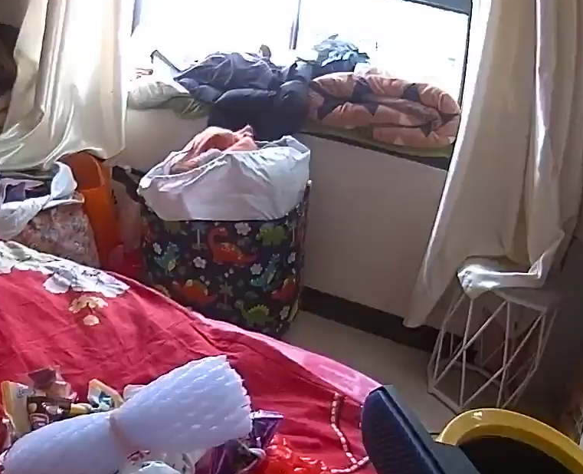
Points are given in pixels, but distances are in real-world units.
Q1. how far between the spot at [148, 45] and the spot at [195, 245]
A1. About 128 centimetres.

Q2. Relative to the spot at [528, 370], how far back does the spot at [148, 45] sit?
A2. About 67 centimetres.

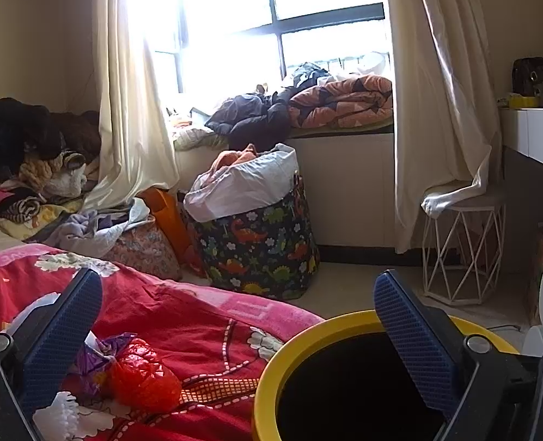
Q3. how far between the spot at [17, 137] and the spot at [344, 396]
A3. About 191 centimetres.

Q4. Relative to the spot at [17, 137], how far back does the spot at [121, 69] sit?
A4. About 23 centimetres.

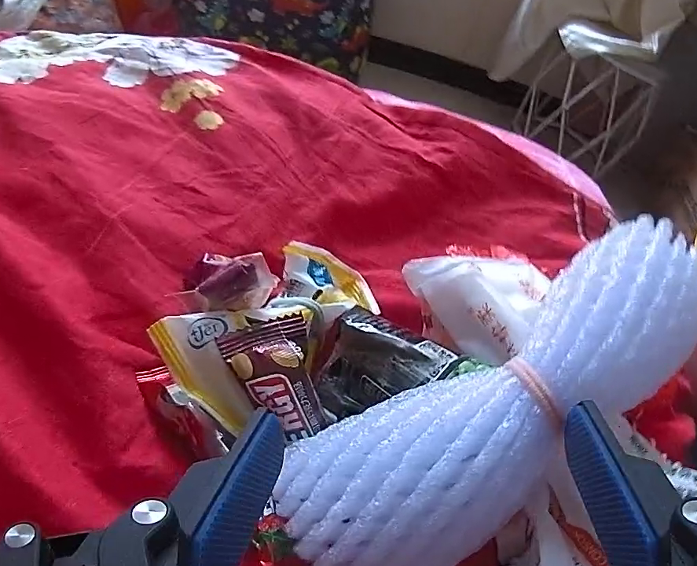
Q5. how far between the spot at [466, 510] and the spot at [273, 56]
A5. About 34 centimetres.

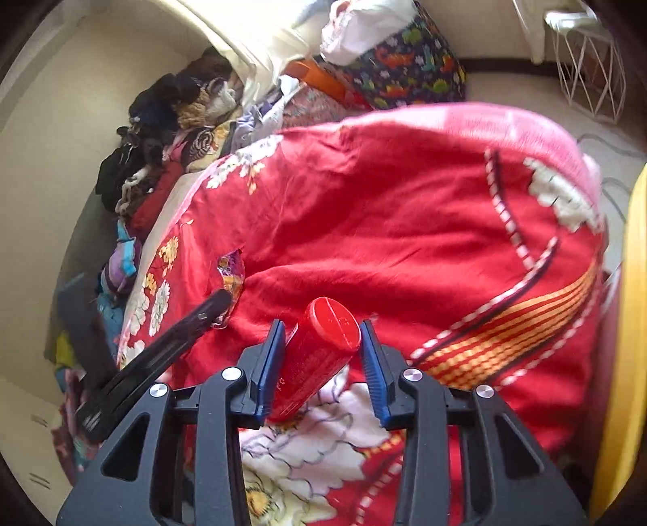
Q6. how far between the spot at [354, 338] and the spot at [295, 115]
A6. About 125 centimetres.

